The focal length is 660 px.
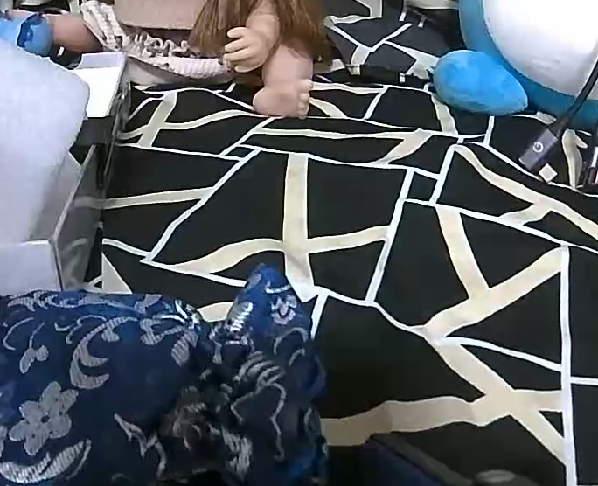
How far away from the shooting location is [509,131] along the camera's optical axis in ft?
1.17

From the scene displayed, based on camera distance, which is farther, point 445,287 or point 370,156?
point 370,156

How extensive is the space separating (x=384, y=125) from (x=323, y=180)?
0.309 ft

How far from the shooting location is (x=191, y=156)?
0.32 metres

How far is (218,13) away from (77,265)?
25.1 centimetres

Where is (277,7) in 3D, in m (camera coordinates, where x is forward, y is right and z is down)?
(0.388, -0.009, -0.146)

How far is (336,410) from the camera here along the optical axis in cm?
17.7

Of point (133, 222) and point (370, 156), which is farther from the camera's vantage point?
point (370, 156)

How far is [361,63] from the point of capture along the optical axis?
0.44 m

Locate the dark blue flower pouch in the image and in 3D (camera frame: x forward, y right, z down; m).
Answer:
(140, 404), at (0.132, -0.033, 0.034)

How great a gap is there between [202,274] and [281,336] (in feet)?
0.29

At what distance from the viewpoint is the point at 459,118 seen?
15.25 inches

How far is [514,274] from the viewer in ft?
0.80

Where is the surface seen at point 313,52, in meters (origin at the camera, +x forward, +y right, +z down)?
(0.408, 0.012, -0.122)

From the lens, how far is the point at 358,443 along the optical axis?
166 millimetres

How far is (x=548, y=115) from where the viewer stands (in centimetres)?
39.6

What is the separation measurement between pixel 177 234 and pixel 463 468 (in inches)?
5.76

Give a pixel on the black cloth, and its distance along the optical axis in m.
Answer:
(471, 289), 0.234 m

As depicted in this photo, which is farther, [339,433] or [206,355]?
[339,433]
